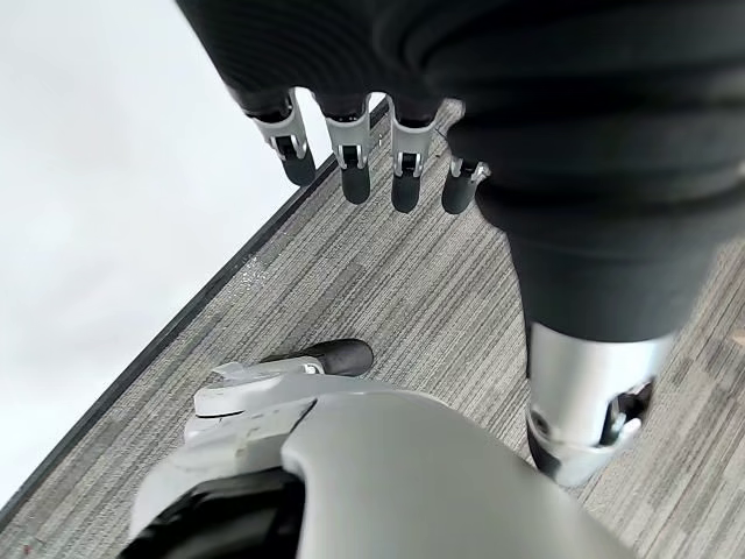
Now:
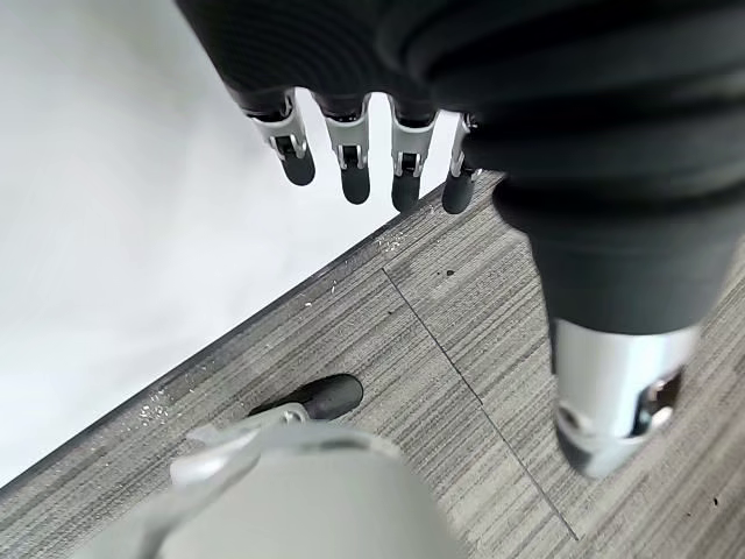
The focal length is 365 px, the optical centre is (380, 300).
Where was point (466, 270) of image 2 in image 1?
hidden
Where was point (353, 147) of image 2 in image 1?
on the gripper
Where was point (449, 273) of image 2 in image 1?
hidden
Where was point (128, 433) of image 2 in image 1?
[235, 299]
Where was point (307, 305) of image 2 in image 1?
hidden
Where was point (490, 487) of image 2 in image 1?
hidden
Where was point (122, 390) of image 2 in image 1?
[224, 251]
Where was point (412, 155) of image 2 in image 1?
on the gripper
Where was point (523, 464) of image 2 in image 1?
hidden
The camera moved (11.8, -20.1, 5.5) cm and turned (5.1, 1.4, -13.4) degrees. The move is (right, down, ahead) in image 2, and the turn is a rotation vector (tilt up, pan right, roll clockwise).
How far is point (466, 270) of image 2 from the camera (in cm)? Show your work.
Match in image 1: hidden, so can't triangulate
Depth by eye ≈ 69.6 cm
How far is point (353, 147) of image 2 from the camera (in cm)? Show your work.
Match in image 1: it moves with the camera, so can't triangulate
Depth by eye ≈ 16.1 cm
